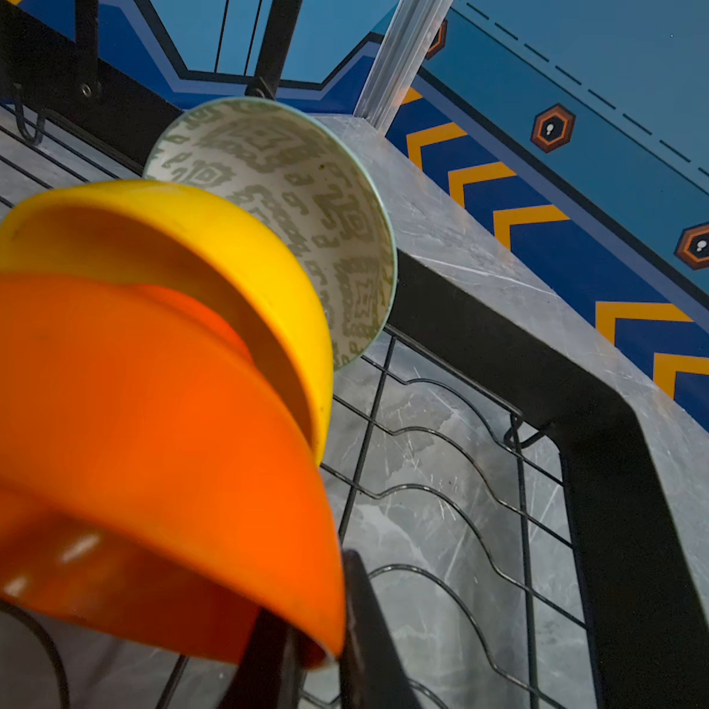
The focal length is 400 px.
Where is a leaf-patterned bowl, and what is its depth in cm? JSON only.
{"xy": [244, 149], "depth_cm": 17.2}
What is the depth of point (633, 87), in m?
0.410
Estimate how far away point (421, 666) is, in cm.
16.6
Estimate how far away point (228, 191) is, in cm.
18.3
